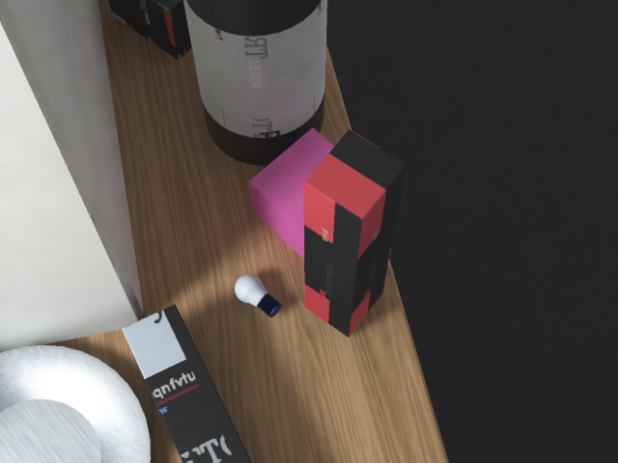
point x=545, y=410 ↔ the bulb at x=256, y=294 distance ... 73.3 cm
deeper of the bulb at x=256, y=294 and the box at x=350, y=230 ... The bulb
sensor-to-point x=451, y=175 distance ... 141.6 cm
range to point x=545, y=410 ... 126.9 cm
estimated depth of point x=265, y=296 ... 65.0 cm
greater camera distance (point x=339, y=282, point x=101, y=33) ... Point x=101, y=33
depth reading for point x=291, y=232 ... 65.9 cm
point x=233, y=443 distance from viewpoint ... 57.8 cm
